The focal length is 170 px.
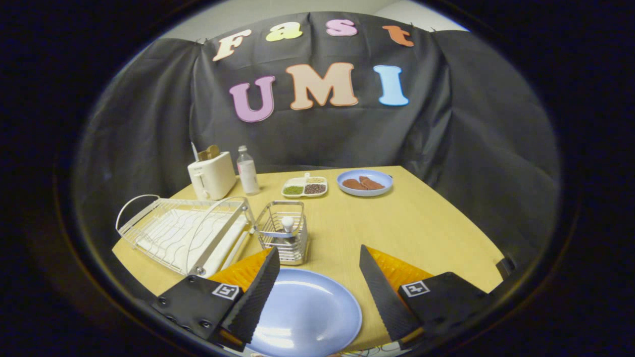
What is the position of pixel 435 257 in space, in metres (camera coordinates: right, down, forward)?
(0.246, 0.186, 0.239)

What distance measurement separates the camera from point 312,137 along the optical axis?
85.8 cm

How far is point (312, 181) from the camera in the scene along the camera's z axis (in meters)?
0.642

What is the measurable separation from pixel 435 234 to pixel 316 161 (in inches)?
28.18

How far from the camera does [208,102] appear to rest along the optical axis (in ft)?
2.569

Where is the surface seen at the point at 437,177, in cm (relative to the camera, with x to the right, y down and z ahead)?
(74.6, -1.3, 83.8)

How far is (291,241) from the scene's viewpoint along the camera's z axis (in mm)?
265

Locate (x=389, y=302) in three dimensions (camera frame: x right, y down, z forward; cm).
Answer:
(3.9, 7.7, 5.8)

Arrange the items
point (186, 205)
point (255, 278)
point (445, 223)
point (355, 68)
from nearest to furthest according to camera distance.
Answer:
point (255, 278) → point (445, 223) → point (186, 205) → point (355, 68)

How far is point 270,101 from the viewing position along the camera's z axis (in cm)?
79.7

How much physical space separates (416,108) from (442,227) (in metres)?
0.755

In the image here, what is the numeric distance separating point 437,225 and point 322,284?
0.334 m

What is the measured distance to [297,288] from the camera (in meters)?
0.212

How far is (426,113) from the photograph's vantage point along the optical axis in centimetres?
74.0

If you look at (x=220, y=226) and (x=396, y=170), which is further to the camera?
(x=396, y=170)

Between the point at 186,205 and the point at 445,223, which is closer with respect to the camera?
the point at 445,223

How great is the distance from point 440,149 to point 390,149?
0.346m

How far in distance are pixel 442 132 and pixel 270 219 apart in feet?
3.325

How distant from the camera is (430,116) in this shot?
73.8cm

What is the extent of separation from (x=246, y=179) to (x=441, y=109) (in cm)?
112.0

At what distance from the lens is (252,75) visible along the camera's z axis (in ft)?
2.410

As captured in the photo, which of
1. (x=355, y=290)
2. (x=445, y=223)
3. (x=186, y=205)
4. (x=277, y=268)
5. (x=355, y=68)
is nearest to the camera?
(x=277, y=268)

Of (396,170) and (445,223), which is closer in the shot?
(445,223)
